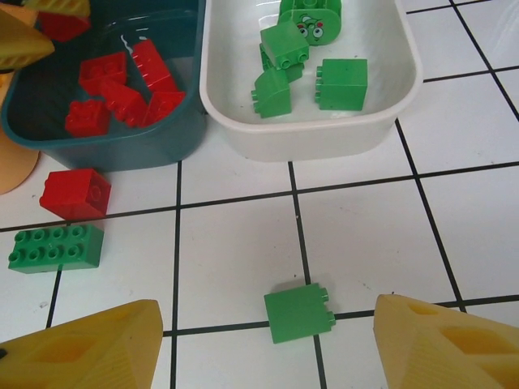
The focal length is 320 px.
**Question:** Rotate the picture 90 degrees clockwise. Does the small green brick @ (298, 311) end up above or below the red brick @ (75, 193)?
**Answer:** below

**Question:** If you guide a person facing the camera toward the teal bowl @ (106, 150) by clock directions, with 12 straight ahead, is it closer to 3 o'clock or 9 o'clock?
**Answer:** 3 o'clock

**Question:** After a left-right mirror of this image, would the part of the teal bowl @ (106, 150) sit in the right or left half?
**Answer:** right

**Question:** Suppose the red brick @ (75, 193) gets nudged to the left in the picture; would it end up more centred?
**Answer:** no

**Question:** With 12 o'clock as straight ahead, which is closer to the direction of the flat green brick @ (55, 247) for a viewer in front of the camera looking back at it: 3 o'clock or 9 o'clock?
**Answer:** 3 o'clock

